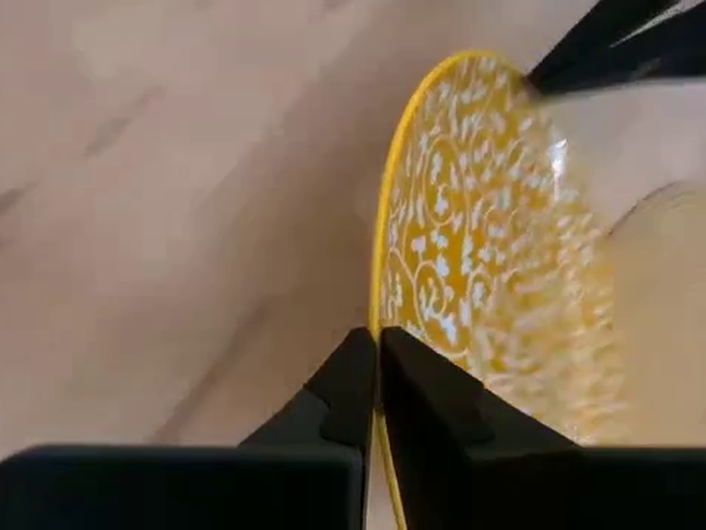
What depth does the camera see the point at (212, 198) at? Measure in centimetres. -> 16.1 centimetres
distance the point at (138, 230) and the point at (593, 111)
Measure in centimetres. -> 25.8 centimetres
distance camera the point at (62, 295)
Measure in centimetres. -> 13.6 centimetres
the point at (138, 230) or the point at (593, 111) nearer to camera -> The point at (138, 230)
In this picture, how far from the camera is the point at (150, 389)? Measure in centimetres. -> 15.0 centimetres
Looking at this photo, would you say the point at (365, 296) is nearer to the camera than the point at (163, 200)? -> Nope
